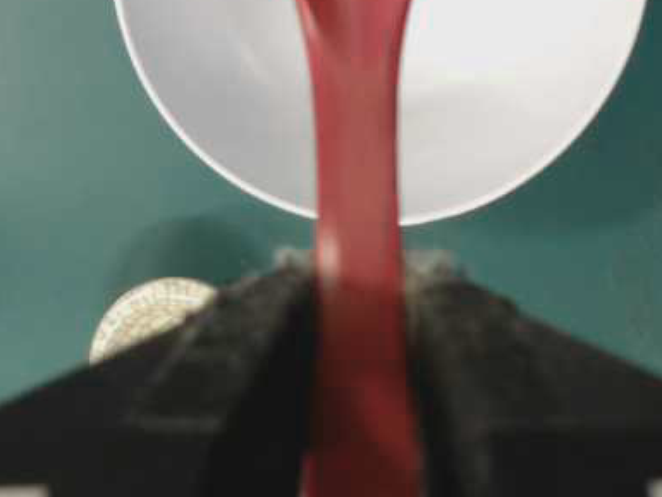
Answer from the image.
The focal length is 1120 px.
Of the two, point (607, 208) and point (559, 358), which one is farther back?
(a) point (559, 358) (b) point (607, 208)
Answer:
b
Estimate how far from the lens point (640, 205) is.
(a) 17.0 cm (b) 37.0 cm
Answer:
b
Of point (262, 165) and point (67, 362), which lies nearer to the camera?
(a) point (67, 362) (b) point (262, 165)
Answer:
b
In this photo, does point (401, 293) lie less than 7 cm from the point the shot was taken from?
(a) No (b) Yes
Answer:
a
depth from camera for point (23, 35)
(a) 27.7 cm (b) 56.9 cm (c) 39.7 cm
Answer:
c
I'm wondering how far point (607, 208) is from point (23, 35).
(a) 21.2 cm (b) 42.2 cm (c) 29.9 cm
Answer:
a
